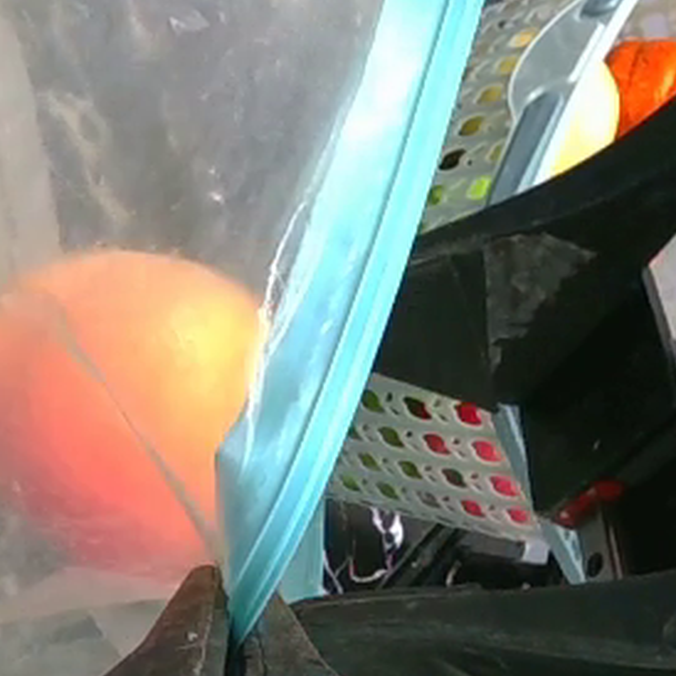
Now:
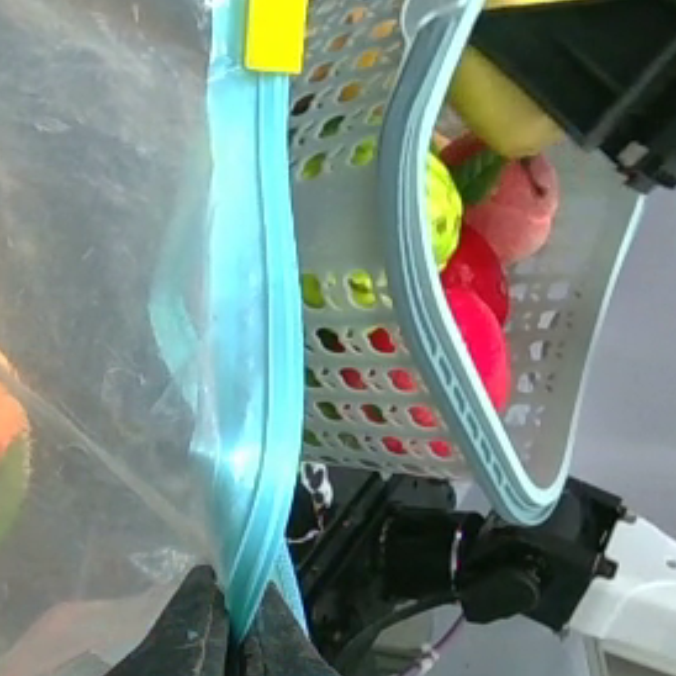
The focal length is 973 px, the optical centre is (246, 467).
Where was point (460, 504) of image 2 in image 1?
[527, 555]
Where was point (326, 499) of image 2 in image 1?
[397, 540]
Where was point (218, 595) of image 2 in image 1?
on the gripper
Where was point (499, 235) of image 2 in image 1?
hidden
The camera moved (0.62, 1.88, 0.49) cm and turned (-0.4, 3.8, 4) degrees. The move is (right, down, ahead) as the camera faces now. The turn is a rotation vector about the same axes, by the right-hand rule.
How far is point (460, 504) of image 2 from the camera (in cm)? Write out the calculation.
Same point in image 1: (527, 555)
Lens distortion: small
Corrected for the turn = (527, 555) rotated by (0.4, -3.8, -4) degrees = (463, 529)
Disparity in y = 529 - 504 = 25 px
Pixels from centre = 529 - 467 = 62 px
Depth = (focal length * move down - pixels from centre * move ahead) / disparity = (973 * 1.88 - 62 * 0.49) / 25 = (1829.24 - 30.38) / 25 = 1798.86 / 25 = 72.0 cm
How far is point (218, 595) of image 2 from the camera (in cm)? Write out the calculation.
Same point in image 1: it moves with the camera, so can't triangulate
Depth ~ 13.0 cm
